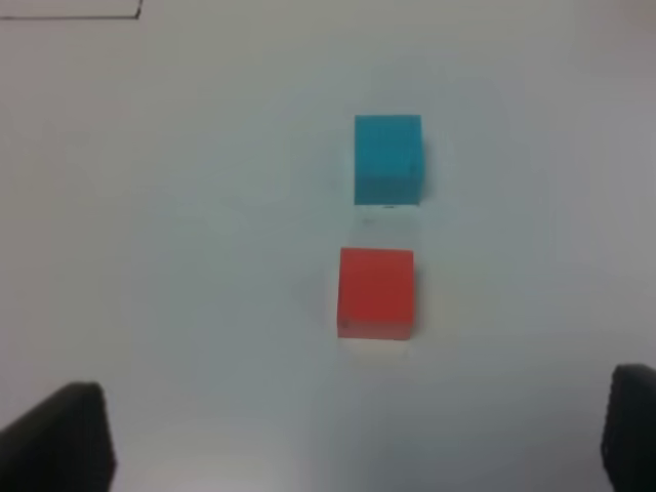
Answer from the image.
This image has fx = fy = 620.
Q: The blue block at (387, 140) sits on which side of the fingers, left or right? Answer in a sentence.
A: To center on the blue block at (387, 140), the arm must translate right.
Q: The red block at (376, 277) sits on which side of the fingers, left or right? Answer in a sentence.
A: To center on the red block at (376, 277), the arm must translate right.
Q: How much does the wrist need to advance for the fingertips to be even with the red block at (376, 277)? Answer in a sentence.
A: The gripper's remaining advance to be level with the red block at (376, 277) is 19.4cm.
